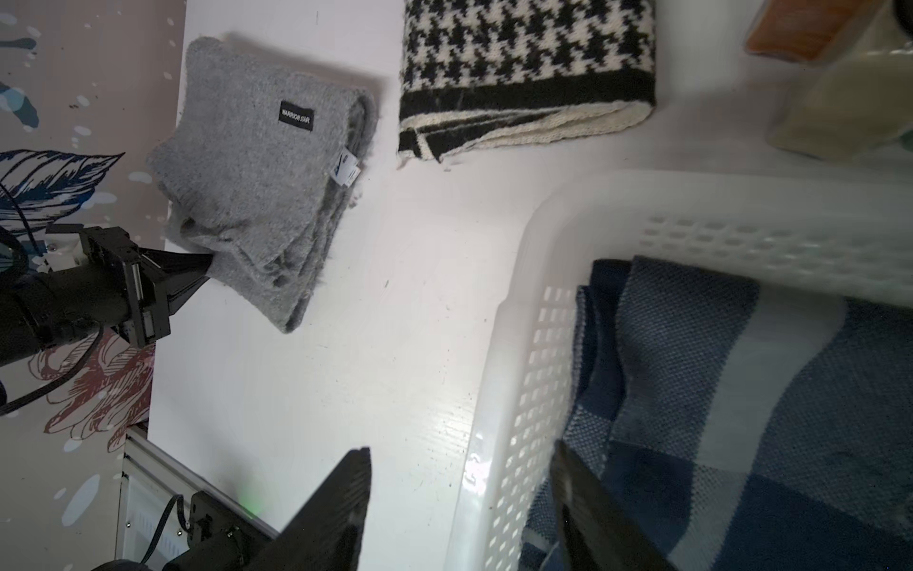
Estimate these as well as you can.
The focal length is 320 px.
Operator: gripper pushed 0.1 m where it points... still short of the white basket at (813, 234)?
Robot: No
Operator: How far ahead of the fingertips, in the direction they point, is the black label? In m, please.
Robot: Approximately 0.277 m
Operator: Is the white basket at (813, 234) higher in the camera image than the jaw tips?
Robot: Yes
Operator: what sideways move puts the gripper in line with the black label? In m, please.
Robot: Left: 0.157 m
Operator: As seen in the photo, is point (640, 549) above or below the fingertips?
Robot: Below
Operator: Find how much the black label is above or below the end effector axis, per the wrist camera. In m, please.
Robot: Up: 0.085 m
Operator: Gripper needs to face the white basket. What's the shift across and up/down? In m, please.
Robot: Right: 0.128 m, up: 0.051 m
